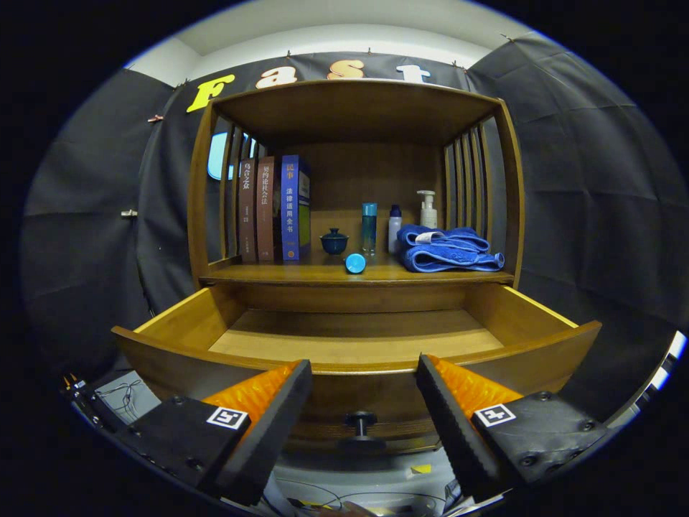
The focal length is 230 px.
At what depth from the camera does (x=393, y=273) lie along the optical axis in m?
0.388

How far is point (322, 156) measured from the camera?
66.1 cm

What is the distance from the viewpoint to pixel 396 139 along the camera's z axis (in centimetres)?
61.2

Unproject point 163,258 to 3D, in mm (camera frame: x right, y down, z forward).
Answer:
(-1036, -12, 1051)

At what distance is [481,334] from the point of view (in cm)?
36.2

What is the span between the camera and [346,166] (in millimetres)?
661

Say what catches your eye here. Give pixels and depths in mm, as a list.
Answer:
- folded blue towel (446,251): 377 mm
- pump bottle (428,209): 575 mm
- wooden cabinet (357,108): 431 mm
- small dark lidded cup (334,243): 581 mm
- round blue cap (355,263): 391 mm
- tall teal bottle (369,228): 592 mm

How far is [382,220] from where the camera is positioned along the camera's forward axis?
0.676 metres

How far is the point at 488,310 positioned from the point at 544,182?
83.4 centimetres

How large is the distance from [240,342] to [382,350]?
25.4 centimetres

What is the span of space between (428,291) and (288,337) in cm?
30.6

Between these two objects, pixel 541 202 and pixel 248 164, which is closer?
pixel 248 164

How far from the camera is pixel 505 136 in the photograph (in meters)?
0.295

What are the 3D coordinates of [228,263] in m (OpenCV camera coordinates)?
(-0.253, 0.011, 0.470)

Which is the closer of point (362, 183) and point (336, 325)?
point (336, 325)

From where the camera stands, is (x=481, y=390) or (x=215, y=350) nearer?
(x=481, y=390)

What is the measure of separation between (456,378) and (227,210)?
571mm

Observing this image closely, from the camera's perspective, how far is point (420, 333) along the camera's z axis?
39.4cm
